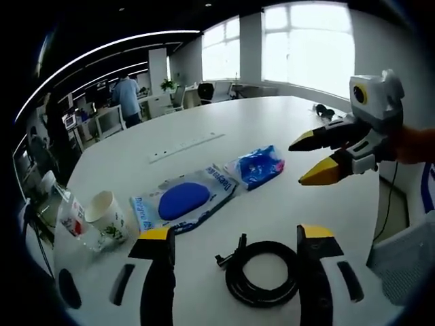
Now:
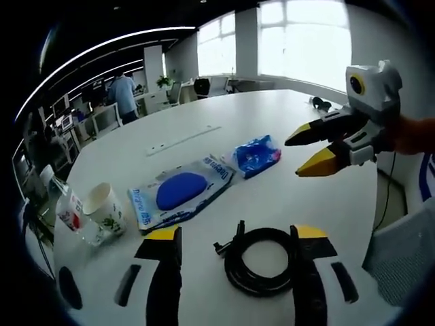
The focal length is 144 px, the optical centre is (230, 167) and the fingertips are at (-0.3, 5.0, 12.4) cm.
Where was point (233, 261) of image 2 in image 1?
[234, 273]
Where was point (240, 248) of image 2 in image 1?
[241, 261]
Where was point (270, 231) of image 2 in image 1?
[271, 244]
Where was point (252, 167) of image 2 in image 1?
[255, 178]
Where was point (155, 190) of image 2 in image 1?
[158, 199]
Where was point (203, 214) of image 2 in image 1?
[205, 225]
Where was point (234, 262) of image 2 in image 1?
[235, 274]
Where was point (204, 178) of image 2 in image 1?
[206, 189]
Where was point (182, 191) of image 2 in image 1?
[184, 202]
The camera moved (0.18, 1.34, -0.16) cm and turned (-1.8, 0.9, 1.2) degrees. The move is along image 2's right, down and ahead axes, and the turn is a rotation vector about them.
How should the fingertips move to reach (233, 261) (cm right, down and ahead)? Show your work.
In image 1: (234, 273)
Lens distortion: too large to triangulate
Depth ~ 16.1 cm
Right of the camera ~ 0.4 cm
Down from the camera ~ 12.5 cm
From the fingertips = (right, down, depth) - fingertips = (0.4, 12.5, 16.1) - (-0.3, 5.0, 12.4) = (0.7, 7.5, 3.7) cm
If I closed now, would that point be between the fingertips? no
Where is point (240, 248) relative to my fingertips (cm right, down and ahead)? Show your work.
In image 1: (241, 261)
Lens distortion: too large to triangulate
Depth ~ 17.7 cm
Right of the camera ~ 1.3 cm
Down from the camera ~ 11.4 cm
From the fingertips = (right, down, depth) - fingertips = (1.3, 11.4, 17.7) - (-0.3, 5.0, 12.4) = (1.6, 6.4, 5.3) cm
If I closed now, would that point be between the fingertips? no
